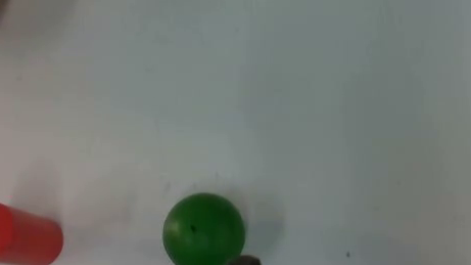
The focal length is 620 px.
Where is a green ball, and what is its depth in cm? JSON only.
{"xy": [202, 226], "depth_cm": 31.9}
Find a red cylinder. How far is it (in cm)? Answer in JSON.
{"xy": [2, 233], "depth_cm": 30.4}
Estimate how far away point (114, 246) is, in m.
0.36
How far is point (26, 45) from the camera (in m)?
0.40
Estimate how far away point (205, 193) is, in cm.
33.8
